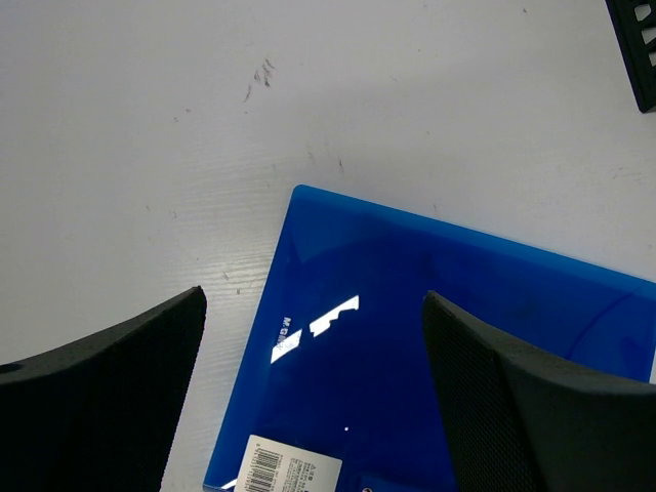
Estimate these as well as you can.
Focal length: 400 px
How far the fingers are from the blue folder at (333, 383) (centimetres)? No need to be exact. approx. 18 cm
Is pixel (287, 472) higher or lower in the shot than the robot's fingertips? lower
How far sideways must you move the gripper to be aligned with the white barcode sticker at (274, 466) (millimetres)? 32 mm left
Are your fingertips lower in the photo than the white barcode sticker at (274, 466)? no
